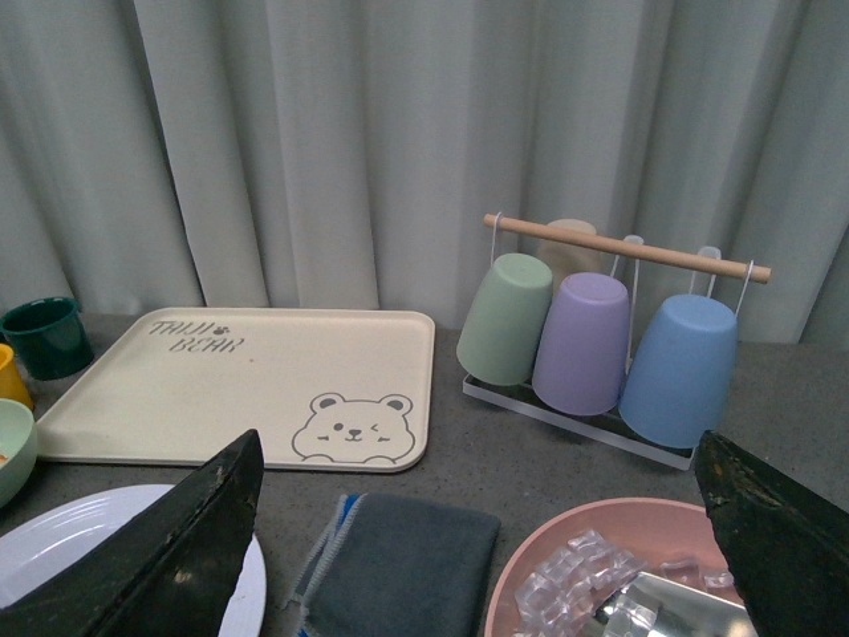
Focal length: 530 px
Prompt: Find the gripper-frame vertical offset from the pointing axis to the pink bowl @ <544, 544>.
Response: Down 19.2 cm

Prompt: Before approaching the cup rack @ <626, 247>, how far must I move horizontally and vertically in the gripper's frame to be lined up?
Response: Right 17.7 cm, down 11.2 cm

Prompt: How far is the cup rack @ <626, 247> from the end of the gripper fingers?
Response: 43.5 cm

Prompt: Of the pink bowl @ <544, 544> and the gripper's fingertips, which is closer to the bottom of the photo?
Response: The pink bowl @ <544, 544>

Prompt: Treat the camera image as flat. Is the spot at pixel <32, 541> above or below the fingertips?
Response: Below

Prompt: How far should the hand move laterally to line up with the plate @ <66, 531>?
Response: Left 28.7 cm

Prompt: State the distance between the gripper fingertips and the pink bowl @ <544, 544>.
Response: 23.6 cm

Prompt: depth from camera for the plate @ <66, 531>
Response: 40.6 cm

